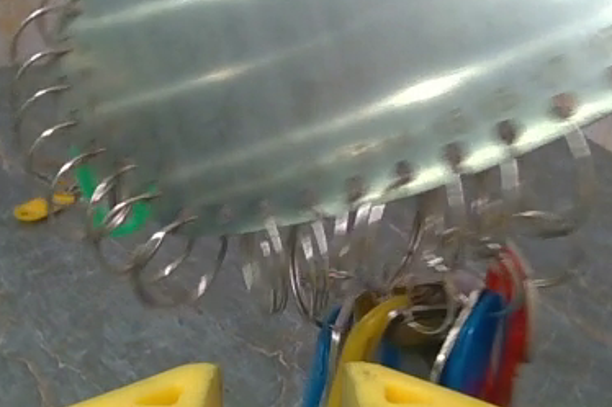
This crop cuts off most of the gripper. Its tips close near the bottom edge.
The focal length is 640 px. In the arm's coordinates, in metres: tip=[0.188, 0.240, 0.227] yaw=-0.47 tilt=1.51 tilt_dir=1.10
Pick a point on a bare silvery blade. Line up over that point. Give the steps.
Bare silvery blade: at (517, 4)
Where the gripper would land: below the image
Offset right in the image ≈ 0.033 m
Offset up in the image ≈ 0.043 m
Image right, in the arm's axes = (cos(yaw), sin(yaw)) = (cos(-0.47), sin(-0.47)) = (0.892, -0.453)
Image up, in the arm's axes = (-sin(yaw), cos(yaw)) = (0.453, 0.892)
Move = offset right * image right + offset up * image up = 0.033 * (0.892, -0.453) + 0.043 * (0.453, 0.892) = (0.049, 0.023) m
New position = tip + move = (0.188, 0.240) + (0.049, 0.023) = (0.237, 0.263) m
Distance to move = sqrt(0.049^2 + 0.023^2) = 0.054 m
Lined up already (within 0.02 m)? 0.054 >= 0.02, so no
